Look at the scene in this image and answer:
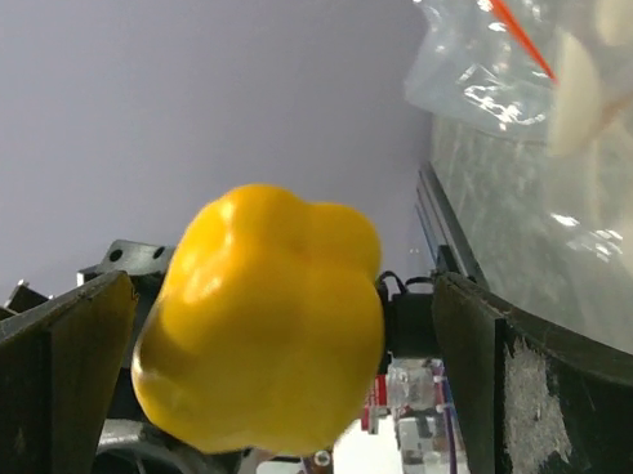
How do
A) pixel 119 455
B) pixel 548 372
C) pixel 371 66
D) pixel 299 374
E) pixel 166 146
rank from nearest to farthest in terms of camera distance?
pixel 548 372 → pixel 299 374 → pixel 119 455 → pixel 371 66 → pixel 166 146

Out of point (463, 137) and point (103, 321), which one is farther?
point (463, 137)

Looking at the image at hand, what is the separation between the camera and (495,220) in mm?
396

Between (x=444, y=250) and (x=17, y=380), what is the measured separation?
0.491 m

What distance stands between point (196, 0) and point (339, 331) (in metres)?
0.609

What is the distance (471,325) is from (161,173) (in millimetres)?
675

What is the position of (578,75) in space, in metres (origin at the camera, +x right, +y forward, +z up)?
(0.130, 0.252, 0.081)

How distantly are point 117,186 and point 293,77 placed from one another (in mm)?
310

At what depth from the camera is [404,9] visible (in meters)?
0.611

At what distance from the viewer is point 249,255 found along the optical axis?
115 mm

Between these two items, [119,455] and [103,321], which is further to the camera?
[119,455]

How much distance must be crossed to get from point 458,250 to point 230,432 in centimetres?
41.9

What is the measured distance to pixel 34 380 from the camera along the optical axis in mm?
92

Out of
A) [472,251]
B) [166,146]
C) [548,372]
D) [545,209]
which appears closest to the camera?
[548,372]

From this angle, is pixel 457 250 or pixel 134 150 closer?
pixel 457 250

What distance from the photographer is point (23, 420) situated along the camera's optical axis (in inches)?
3.46

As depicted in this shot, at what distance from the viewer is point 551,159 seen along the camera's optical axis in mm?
292

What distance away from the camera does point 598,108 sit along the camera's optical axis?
0.238 meters

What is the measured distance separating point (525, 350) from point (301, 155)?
63.7cm

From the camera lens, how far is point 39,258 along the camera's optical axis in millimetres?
817

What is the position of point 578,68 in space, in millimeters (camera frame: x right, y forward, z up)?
(131, 252, 84)

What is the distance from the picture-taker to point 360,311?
4.78 inches

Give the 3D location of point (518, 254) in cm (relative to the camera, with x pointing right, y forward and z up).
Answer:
(13.7, 34.8, -1.2)
